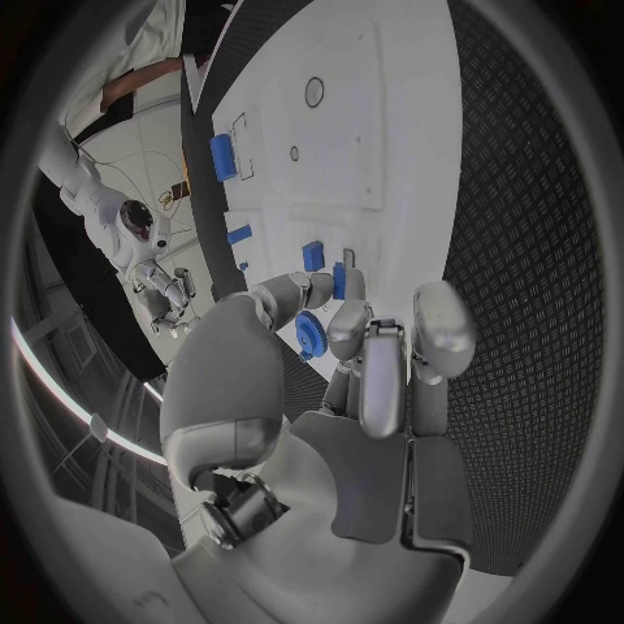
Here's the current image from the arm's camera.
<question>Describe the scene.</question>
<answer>A robotic hand with grey and silver fingers reaches over a white work surface holding several blue parts, including a round one with a ridged edge. Another white robot stands to the left, with a person's arm visible near the top left. A dark textured surface fills the right side.</answer>
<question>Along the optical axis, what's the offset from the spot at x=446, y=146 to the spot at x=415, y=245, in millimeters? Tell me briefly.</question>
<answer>I'd say 41 mm.</answer>
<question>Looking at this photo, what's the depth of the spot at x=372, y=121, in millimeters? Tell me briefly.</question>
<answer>I'd say 84 mm.</answer>
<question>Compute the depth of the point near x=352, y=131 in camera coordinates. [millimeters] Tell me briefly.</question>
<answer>96 mm from the camera.</answer>
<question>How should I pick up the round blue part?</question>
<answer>Grip it gently by its outer edge.</answer>
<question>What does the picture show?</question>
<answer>A fisheye view of a robotic hand near a white table with blue parts, with another robot in the background.</answer>
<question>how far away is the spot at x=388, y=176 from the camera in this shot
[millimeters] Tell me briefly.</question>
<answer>Somewhere near 100 mm.</answer>
